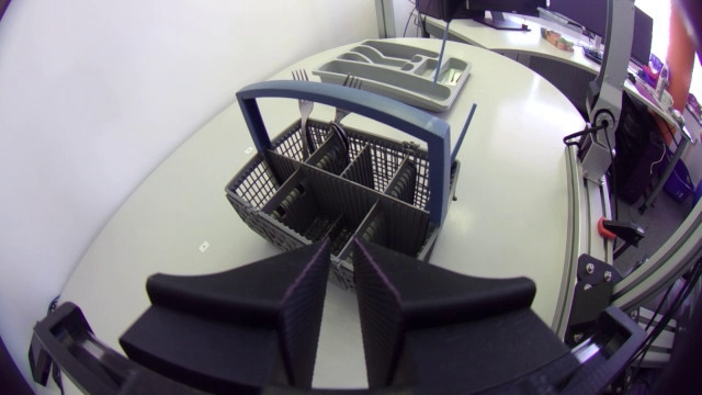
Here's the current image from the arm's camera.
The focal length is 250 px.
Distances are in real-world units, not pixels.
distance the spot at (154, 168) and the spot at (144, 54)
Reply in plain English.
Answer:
0.320m
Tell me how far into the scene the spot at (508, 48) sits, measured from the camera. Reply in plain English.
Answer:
Close to 0.750m.
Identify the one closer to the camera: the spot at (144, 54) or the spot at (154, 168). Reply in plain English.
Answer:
The spot at (144, 54) is nearer the lens.
